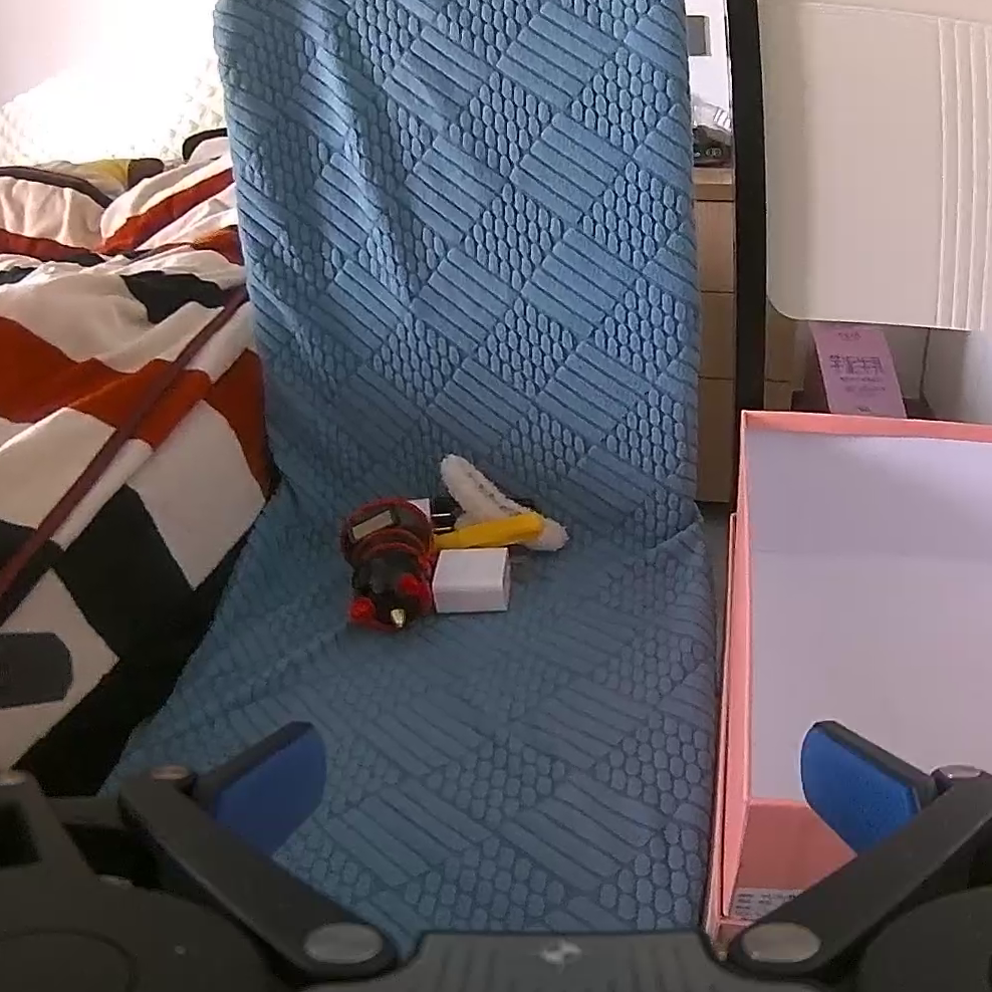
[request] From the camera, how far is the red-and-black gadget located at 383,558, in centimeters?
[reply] 52.2 centimeters
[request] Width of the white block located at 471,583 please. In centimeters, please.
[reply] 5.7 centimeters
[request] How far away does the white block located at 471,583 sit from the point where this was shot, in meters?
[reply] 0.531 meters
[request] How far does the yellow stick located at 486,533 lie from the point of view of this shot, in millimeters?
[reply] 564 millimeters
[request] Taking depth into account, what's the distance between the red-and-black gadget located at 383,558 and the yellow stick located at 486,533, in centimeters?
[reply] 8.5 centimeters
